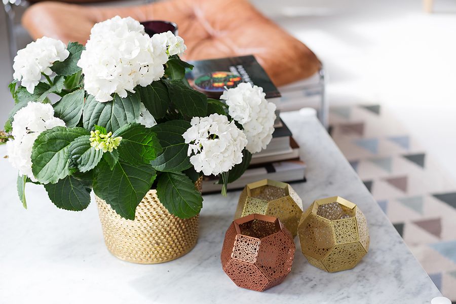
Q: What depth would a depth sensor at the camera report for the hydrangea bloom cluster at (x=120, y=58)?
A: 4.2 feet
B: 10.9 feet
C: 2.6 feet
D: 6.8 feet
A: A: 4.2 feet
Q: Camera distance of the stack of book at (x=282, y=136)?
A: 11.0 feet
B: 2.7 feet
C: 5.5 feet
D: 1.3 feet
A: C: 5.5 feet
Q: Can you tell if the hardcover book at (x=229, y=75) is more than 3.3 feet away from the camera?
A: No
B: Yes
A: B: Yes
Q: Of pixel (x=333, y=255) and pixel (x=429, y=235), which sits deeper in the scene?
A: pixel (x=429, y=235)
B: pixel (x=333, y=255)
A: A: pixel (x=429, y=235)
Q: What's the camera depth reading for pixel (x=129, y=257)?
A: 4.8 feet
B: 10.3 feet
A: A: 4.8 feet
